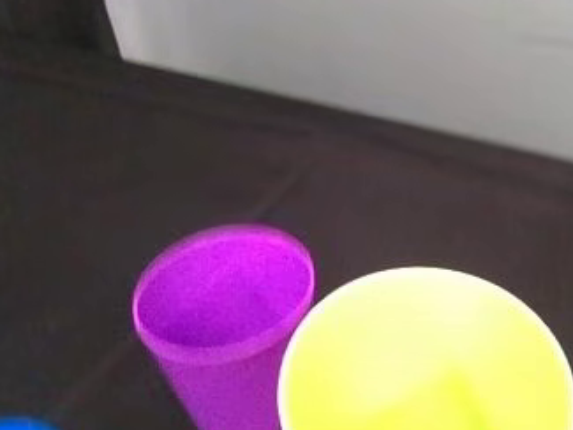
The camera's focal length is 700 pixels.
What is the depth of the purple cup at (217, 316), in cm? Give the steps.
Real size ≈ 7.5 cm
Opposite edges: (194, 421), (238, 227)
Size in the image = √((238 - 194)² + (421 - 227)²) = 199 px
Distance = focal length × real size / size in the image = 700 × 7.5 / 199 = 26.4 cm
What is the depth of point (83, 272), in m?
0.381
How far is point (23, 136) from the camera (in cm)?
50.3
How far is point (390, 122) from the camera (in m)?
0.481
